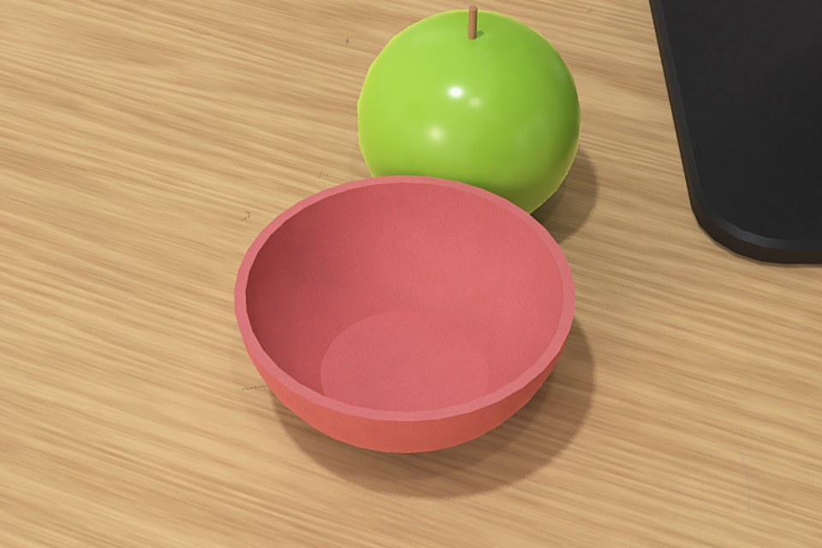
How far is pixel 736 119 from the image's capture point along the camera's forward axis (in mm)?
506

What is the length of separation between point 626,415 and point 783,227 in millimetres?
84

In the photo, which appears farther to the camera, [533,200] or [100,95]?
[100,95]

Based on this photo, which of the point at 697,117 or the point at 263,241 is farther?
the point at 697,117

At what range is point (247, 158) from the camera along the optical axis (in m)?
0.507

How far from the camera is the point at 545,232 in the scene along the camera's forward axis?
16.94 inches

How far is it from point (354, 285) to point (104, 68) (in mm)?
145

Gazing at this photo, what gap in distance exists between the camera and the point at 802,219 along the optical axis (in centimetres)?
47.4

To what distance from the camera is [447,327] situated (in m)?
0.450

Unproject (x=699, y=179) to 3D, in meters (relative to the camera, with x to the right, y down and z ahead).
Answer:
(0.089, -0.029, 0.486)

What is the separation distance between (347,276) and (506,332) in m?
0.049

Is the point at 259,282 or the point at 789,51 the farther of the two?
the point at 789,51

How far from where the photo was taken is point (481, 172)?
0.445 m

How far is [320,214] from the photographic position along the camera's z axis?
0.442 meters

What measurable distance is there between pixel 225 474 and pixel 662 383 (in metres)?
0.124

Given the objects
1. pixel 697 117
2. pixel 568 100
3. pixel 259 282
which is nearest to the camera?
pixel 259 282

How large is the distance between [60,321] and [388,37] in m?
0.165

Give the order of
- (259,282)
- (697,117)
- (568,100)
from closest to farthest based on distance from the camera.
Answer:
1. (259,282)
2. (568,100)
3. (697,117)

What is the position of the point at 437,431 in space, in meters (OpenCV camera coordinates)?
(0.006, 0.039, 0.389)

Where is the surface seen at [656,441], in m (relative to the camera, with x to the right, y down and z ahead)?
(0.066, 0.045, 0.427)

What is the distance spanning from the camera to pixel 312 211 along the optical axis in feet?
1.441

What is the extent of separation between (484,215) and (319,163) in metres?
0.082

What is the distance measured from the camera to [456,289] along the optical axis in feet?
1.485
